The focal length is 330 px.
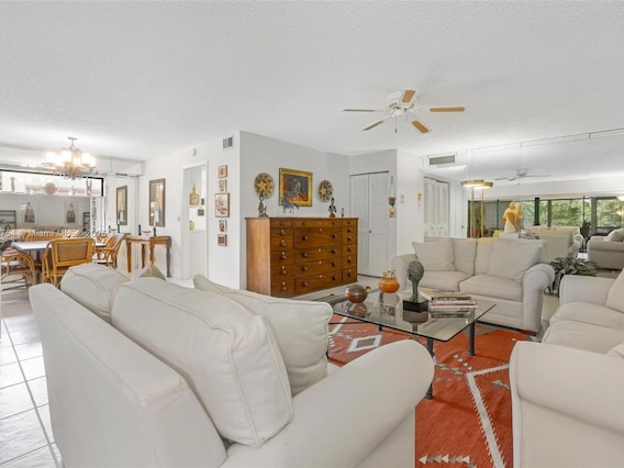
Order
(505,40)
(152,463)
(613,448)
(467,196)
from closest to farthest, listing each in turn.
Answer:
(152,463), (613,448), (505,40), (467,196)

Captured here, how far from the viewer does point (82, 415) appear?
0.99 metres

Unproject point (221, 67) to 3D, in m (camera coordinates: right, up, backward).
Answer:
(-0.75, 1.38, -2.74)

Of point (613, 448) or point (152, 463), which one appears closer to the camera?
point (152, 463)

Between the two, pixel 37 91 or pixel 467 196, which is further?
pixel 467 196

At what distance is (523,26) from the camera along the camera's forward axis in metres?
2.13

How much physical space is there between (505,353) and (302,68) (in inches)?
111

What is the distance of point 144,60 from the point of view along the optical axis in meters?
2.65

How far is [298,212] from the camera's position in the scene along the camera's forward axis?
5563 mm

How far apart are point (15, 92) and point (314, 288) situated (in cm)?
404

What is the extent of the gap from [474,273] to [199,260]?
186 inches

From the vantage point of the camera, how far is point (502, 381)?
2127 millimetres

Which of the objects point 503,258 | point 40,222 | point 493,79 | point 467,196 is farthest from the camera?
point 40,222

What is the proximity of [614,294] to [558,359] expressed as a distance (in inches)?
65.1

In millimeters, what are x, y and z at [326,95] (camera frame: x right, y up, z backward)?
(151, 1392, -3296)

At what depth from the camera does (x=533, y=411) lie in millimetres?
1181

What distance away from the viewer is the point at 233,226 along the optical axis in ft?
15.8

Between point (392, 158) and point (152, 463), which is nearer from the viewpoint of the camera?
point (152, 463)

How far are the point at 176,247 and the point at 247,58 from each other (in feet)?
14.5

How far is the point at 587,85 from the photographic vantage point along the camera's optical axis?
2999 mm

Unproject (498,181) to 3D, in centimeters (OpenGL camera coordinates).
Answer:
(351, 98, -614)

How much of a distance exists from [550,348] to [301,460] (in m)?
0.97

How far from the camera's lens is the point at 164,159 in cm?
642
